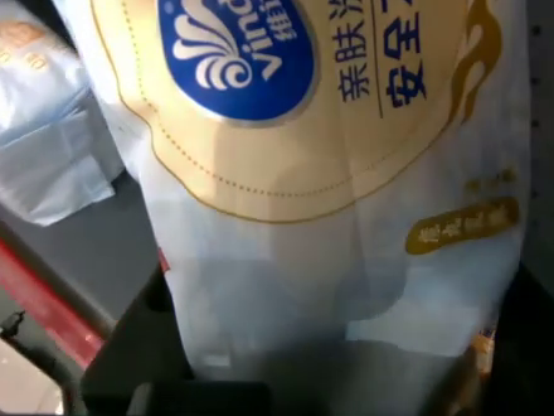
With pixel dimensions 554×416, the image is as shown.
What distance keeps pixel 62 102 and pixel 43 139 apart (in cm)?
2.0

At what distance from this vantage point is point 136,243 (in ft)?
0.931

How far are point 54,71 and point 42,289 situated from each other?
0.143 m

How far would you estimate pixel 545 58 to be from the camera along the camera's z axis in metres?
0.249

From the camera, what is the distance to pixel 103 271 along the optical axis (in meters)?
0.273

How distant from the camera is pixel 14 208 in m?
0.245

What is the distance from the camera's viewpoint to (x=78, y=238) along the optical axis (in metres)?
0.278

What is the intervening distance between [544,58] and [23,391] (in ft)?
3.349

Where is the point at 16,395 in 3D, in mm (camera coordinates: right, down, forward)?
(-520, 375, 846)

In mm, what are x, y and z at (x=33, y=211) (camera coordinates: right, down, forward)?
(-148, 2, 256)

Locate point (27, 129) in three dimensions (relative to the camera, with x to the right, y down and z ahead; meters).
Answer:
(-0.115, -0.036, 0.193)

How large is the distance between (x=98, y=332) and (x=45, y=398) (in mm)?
758

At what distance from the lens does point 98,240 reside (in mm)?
280

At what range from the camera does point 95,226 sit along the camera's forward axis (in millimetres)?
283

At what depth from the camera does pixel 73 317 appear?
26.6 centimetres

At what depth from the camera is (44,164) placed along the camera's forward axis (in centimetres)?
22.4
